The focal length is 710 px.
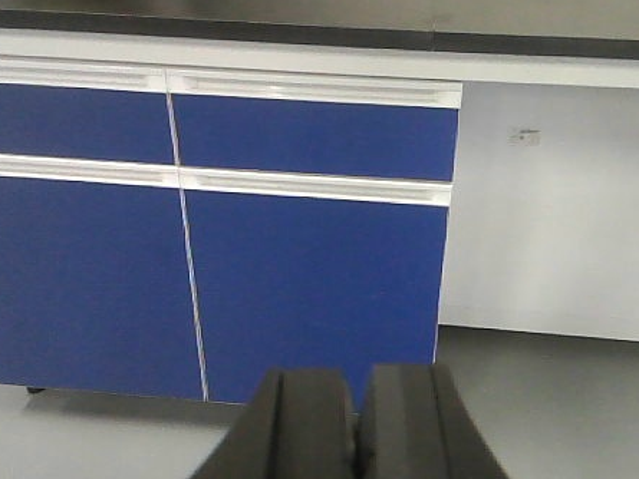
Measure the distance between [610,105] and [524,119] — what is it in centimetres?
14.6

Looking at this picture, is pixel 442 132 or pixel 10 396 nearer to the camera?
pixel 442 132

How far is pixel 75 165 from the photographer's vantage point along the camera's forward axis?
104.6 cm

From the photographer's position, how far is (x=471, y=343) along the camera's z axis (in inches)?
57.24

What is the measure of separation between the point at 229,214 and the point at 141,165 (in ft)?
0.464

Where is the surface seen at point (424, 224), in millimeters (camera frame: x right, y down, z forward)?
(150, -21, 999)

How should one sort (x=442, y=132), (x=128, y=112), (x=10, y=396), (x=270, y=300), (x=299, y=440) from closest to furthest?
(x=299, y=440) < (x=442, y=132) < (x=128, y=112) < (x=270, y=300) < (x=10, y=396)

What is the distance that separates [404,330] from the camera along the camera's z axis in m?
1.099

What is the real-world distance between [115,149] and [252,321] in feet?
1.112

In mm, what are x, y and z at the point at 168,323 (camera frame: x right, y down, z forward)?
(-246, 138, 1168)

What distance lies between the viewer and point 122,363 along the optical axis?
1230mm

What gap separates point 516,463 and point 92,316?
0.755 metres

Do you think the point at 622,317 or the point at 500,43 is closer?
the point at 500,43

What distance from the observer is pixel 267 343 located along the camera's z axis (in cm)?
115.6

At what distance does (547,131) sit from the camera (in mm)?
1253

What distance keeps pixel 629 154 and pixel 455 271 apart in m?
0.398

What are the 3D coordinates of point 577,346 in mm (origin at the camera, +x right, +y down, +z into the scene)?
(536, 222, 1443)

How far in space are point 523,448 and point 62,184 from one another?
87.5 cm

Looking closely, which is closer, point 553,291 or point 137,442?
point 137,442

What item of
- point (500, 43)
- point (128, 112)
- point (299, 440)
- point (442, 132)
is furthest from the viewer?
point (128, 112)

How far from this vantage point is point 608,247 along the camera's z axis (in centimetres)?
134.6

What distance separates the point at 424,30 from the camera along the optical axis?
0.851m

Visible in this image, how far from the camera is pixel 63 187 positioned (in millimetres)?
1069
